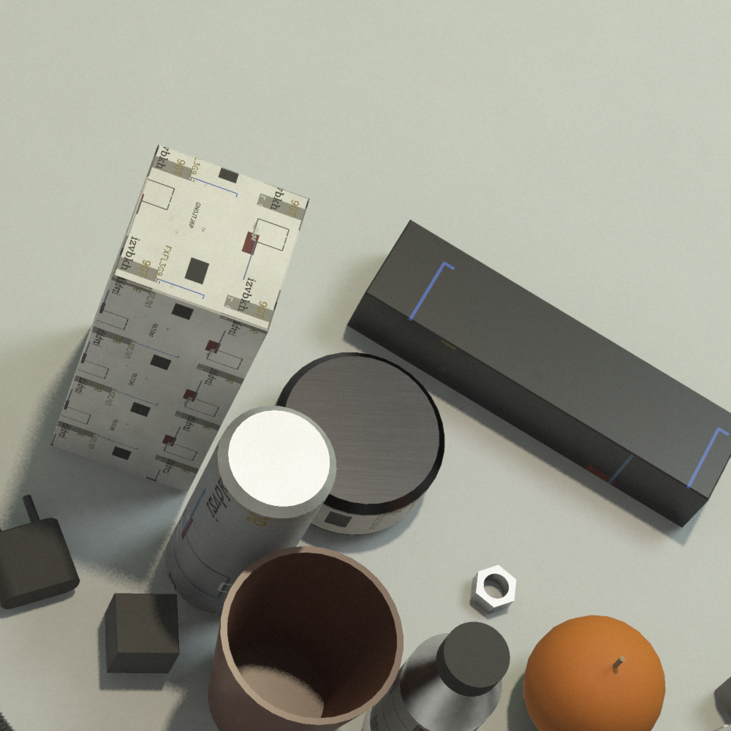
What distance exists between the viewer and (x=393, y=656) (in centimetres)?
122.1

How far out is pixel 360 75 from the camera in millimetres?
1449

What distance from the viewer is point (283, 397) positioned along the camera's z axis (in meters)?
1.324

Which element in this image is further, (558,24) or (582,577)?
(558,24)

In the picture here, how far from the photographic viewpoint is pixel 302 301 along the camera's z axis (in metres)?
1.385

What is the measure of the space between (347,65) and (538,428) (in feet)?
0.737

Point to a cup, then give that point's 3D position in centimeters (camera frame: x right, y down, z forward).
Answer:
(303,644), at (-2.9, 13.1, 129.5)

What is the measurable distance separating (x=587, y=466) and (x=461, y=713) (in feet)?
0.677

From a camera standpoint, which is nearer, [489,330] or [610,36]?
[489,330]

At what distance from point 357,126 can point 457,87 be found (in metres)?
0.063

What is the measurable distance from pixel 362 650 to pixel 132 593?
0.119 metres

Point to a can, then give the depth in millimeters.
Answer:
(370,438), 1324 millimeters

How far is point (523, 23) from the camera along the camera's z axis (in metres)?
1.489

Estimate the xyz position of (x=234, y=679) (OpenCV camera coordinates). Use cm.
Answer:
(-5.7, 13.6, 119.9)

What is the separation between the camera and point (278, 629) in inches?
50.76

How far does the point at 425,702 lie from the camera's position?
3.996ft

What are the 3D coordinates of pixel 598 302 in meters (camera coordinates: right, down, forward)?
(0.120, -0.033, 1.428)

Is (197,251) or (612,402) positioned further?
(612,402)

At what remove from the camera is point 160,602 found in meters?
1.269
